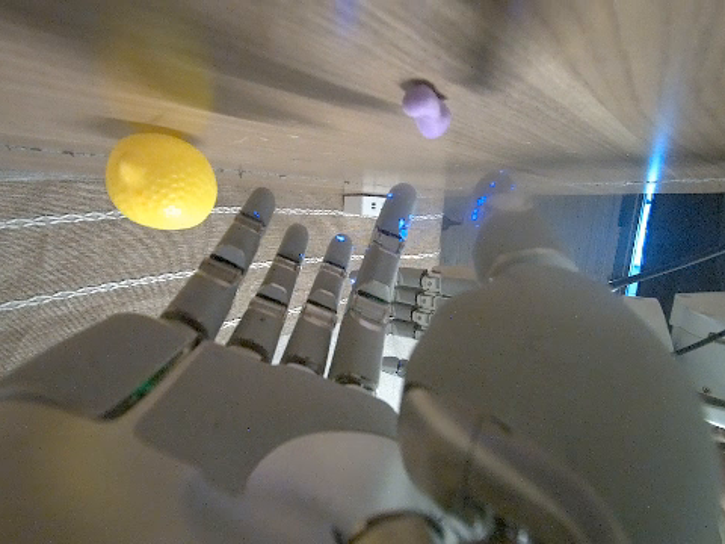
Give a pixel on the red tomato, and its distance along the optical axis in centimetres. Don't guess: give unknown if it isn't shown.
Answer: unknown
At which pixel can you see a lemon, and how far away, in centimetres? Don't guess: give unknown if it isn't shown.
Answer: (160, 180), 18.4 centimeters
